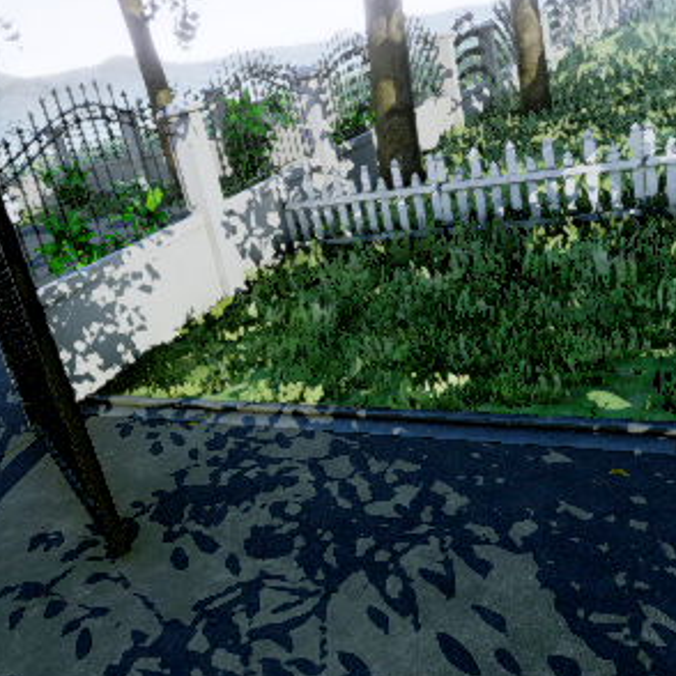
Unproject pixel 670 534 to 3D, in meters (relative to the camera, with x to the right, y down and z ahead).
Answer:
(1.74, 1.04, 4.06)

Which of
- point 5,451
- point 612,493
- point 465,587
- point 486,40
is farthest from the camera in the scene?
point 486,40

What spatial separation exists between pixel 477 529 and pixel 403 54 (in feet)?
30.1

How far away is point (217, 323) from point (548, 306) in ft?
12.6

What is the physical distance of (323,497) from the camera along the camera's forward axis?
499 cm

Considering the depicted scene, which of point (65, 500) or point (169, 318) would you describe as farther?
point (169, 318)

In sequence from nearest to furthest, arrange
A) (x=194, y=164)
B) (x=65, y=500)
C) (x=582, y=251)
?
(x=65, y=500)
(x=582, y=251)
(x=194, y=164)

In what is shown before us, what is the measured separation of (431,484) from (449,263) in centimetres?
486

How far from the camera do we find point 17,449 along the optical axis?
671cm

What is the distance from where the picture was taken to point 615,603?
367 centimetres

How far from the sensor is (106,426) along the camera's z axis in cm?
683

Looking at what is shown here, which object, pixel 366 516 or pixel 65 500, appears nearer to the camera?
pixel 366 516

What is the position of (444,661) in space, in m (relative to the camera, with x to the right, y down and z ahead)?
(0.49, 1.52, 3.52)

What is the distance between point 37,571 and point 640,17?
47507 mm

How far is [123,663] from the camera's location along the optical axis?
12.7 feet

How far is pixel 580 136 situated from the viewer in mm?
13144

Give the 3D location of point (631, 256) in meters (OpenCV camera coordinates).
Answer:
(2.85, -0.80, 7.51)

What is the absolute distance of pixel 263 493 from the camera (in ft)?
17.0

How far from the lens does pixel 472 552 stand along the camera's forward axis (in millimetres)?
4199

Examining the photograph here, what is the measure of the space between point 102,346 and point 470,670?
219 inches

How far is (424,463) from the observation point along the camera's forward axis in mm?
5179

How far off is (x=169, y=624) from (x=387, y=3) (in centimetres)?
1012
